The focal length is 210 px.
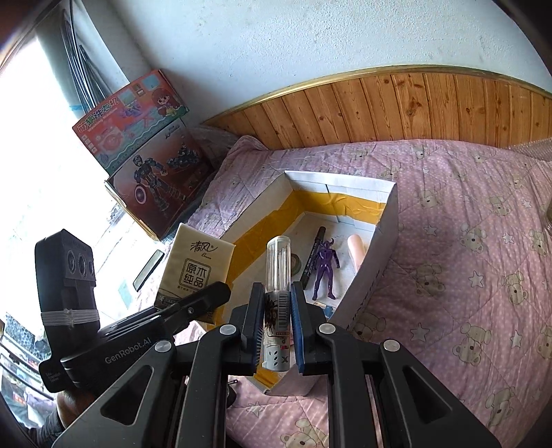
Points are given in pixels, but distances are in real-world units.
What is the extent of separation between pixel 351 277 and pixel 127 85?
1058mm

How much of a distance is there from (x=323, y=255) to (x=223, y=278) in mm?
231

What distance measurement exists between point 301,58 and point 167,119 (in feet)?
2.052

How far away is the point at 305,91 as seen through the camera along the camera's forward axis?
1.807 feet

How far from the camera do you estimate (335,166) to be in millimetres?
562

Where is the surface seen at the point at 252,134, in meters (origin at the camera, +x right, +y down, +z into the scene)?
(-0.095, -0.407, 0.801)

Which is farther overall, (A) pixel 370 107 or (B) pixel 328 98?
(B) pixel 328 98

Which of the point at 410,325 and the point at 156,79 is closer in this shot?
the point at 410,325

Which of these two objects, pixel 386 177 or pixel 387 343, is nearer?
pixel 387 343

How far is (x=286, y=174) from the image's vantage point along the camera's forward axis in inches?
16.05

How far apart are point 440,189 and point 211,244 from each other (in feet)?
1.510

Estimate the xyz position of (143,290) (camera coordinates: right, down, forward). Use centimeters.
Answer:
(-43.9, 18.7, 58.7)

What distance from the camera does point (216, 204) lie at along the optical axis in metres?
0.719

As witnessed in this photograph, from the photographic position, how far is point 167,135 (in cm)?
74.6

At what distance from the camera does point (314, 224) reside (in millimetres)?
446

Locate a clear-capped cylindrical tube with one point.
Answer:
[277,275]

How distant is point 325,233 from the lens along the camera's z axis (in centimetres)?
41.9

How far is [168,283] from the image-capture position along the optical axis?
0.151 metres
